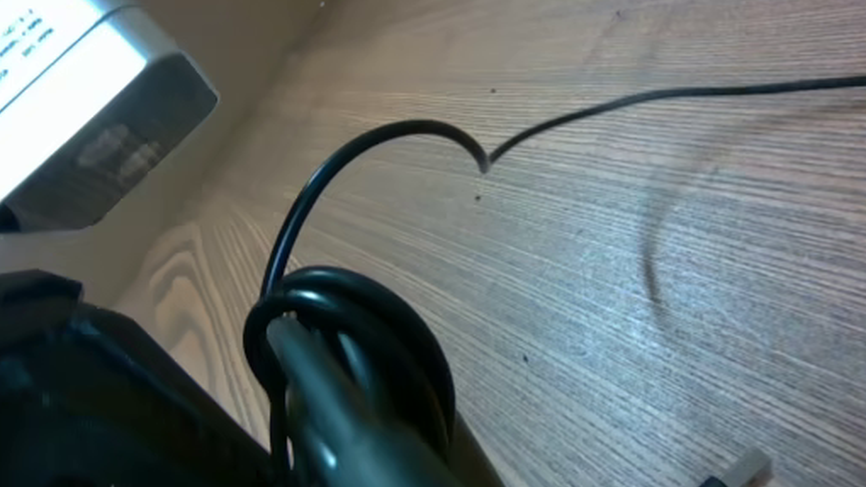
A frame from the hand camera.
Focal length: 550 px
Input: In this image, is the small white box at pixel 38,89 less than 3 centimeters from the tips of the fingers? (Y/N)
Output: N
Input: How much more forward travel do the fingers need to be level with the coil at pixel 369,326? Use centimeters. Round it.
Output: 1 centimeter
